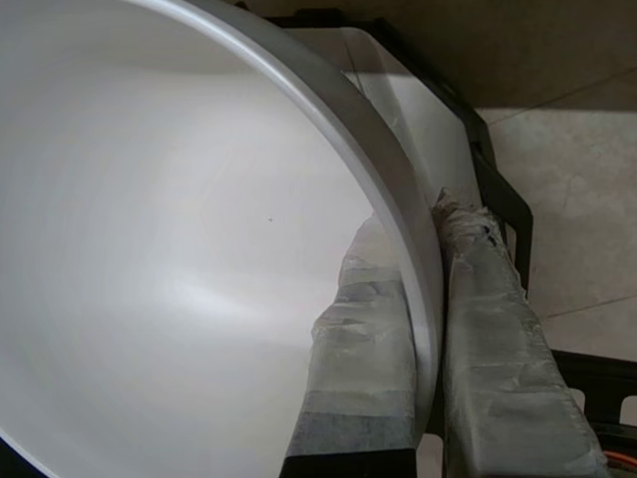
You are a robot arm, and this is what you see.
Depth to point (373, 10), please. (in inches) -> It's about 32 in away.
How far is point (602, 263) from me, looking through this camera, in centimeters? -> The depth is 85 cm.
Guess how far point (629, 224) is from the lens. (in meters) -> The depth is 0.81 m.
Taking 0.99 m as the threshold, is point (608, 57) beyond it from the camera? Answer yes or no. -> no
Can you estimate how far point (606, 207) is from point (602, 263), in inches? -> Close to 4 in.
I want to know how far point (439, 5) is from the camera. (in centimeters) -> It's roughly 78 cm from the lens.
